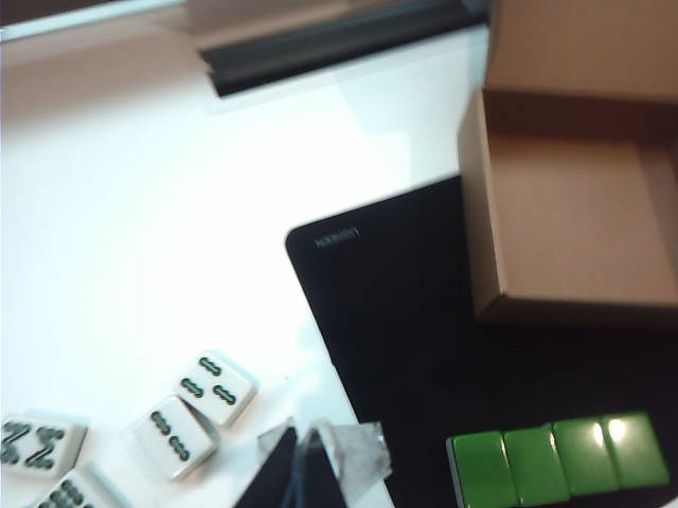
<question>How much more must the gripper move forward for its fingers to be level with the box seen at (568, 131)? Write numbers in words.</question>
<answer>Thirty-seven centimetres.</answer>
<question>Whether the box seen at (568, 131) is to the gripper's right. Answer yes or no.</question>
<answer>Yes.</answer>
